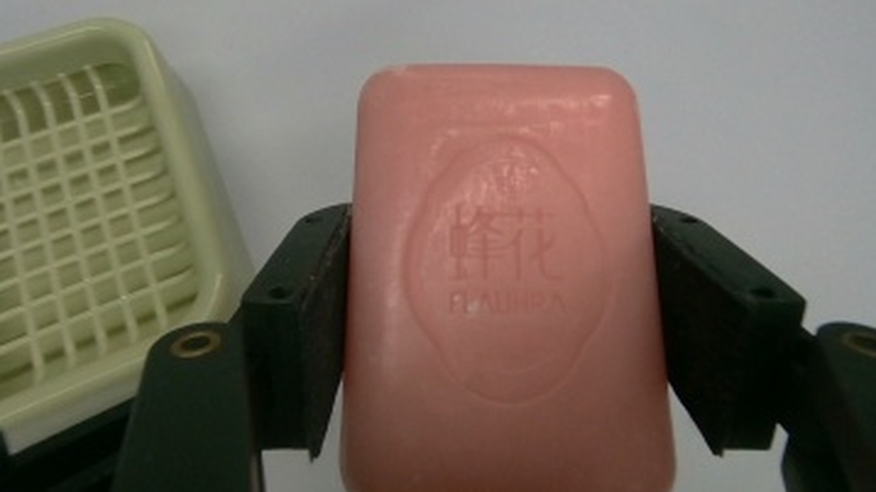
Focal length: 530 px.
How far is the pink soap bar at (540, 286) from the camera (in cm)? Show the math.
Actual span ≈ 4.7 cm
Edge pixels: (351, 286), (654, 286)
Span in the image = 654 - 351 = 303 px
Distance = focal length × actual span / span in the image = 530 × 4.7 / 303 = 8.2 cm
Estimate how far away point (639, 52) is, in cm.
22.3
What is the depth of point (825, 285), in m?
0.187
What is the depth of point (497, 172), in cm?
8.2
